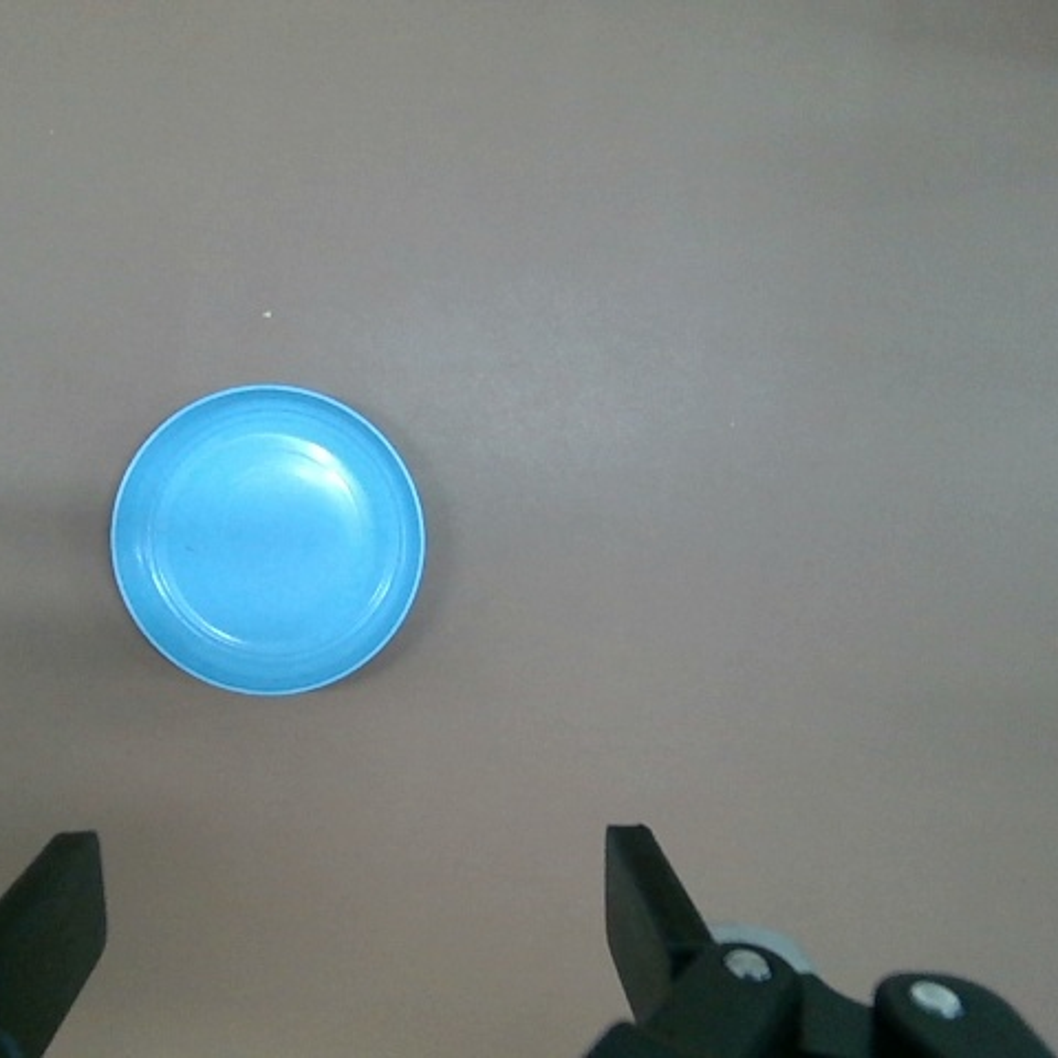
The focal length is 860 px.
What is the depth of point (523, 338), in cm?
55.6
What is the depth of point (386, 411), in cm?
55.6
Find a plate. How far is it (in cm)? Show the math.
Pixel: (265, 516)
Edges: (111, 540), (424, 540)
Size in the image = 424 − 111 = 313 px
Actual size ≈ 19.7 cm
Distance from the camera = focal length × actual size ÷ size in the image = 860 × 19.7 ÷ 313 = 54.1 cm
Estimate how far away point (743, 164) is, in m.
0.552
